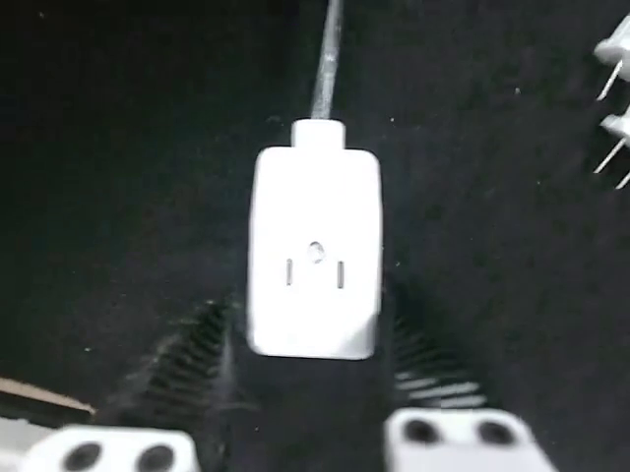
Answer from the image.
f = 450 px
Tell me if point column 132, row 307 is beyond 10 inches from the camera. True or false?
false

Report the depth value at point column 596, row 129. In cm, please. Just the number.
16.1

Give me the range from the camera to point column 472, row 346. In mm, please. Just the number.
178

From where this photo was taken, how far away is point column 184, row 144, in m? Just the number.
0.135

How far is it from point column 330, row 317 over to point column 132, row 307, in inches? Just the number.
3.0

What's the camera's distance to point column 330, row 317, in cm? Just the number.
10.4

